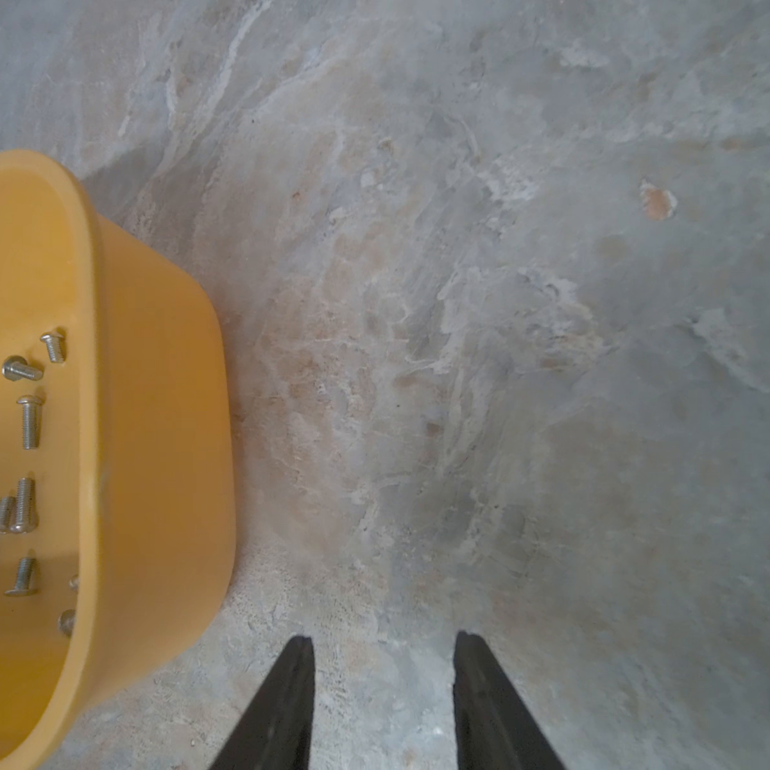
how far r the fingers from the screw at (18, 370)
Round it. 23 centimetres
